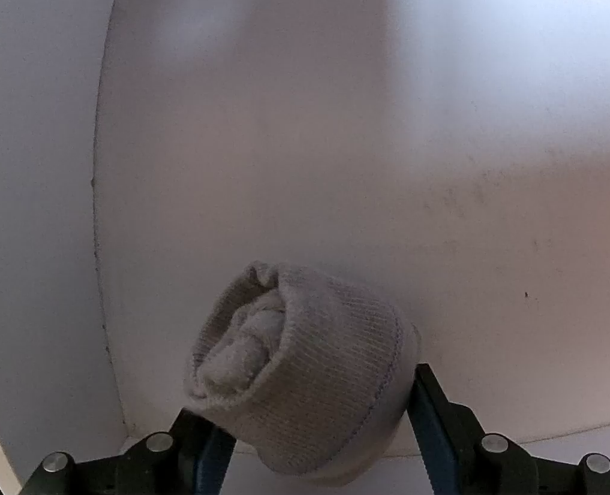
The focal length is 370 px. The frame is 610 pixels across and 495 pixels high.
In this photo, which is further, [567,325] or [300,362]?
[567,325]

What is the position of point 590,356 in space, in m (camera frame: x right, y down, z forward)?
(0.140, 0.051, 0.136)

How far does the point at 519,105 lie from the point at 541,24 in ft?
0.147

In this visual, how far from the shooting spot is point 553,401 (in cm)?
14.1

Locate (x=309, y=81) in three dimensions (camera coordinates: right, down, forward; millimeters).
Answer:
(1, -61, 127)

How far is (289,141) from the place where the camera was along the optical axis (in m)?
0.131

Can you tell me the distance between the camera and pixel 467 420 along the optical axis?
0.079 m

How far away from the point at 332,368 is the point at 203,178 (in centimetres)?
8.7

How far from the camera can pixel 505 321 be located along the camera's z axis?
0.136m

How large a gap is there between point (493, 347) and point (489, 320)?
1.3 cm

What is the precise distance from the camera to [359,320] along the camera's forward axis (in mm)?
97

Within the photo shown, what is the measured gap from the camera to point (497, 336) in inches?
5.42

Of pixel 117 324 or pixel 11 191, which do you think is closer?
pixel 11 191

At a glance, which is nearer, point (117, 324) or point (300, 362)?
point (300, 362)

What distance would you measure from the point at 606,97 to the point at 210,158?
17.6 cm

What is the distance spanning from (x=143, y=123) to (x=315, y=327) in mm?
107

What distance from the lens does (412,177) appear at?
13.0 centimetres

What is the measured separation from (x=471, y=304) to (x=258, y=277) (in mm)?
87

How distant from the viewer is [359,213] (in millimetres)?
133

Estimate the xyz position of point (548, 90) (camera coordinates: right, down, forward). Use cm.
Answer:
(10.0, -6.8, 12.0)

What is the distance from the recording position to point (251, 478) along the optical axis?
0.143 metres
